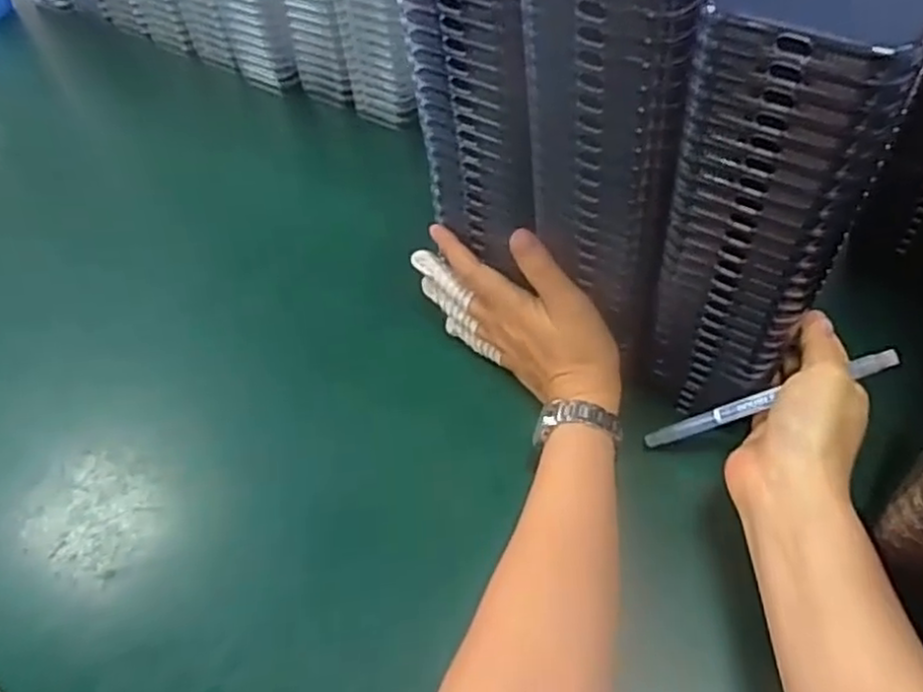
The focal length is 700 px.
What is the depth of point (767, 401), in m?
0.41
